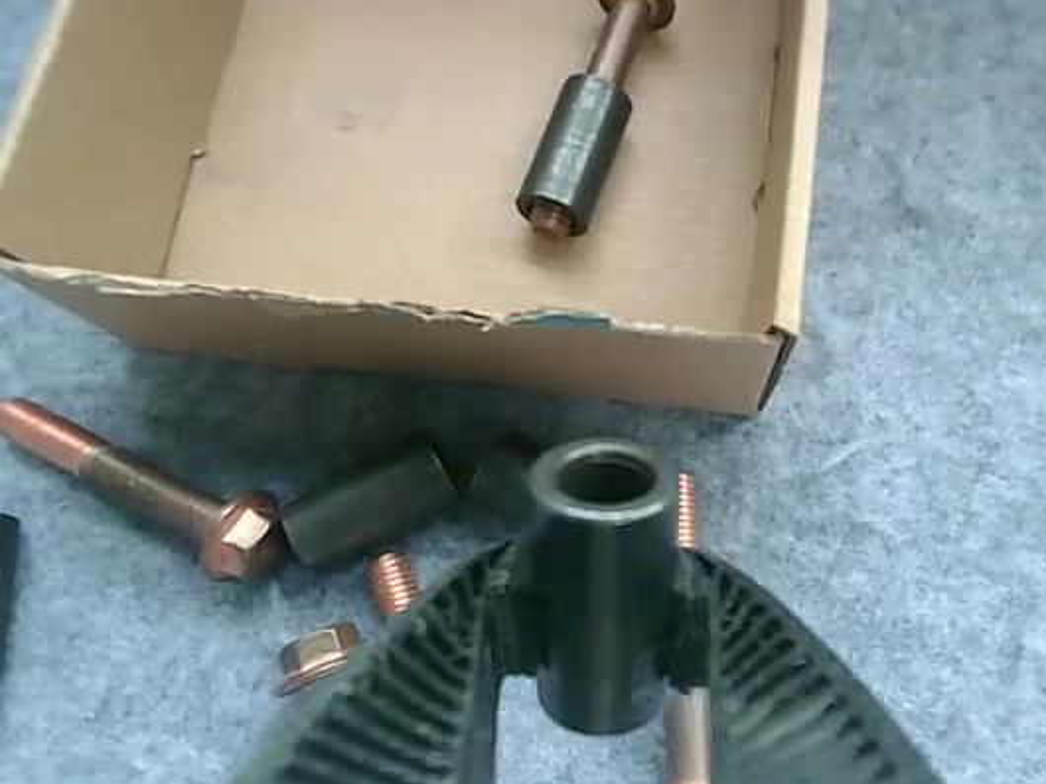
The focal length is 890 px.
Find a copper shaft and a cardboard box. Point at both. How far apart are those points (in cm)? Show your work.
Copper shaft: pixel (624, 28), depth ≈ 21.5 cm
Cardboard box: pixel (269, 143), depth ≈ 22.3 cm
Offset across the image ≈ 9.3 cm
Depth offset = 22.3 - 21.5 = 0.8 cm
Total distance = sqrt(offset across the image^2 + depth offset^2) = sqrt(9.3^2 + 0.8^2) = 9.3 cm
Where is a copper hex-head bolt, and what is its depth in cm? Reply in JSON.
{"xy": [318, 652], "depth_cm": 17.6}
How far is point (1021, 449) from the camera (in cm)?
20.2
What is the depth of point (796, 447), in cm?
20.3
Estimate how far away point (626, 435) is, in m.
0.204
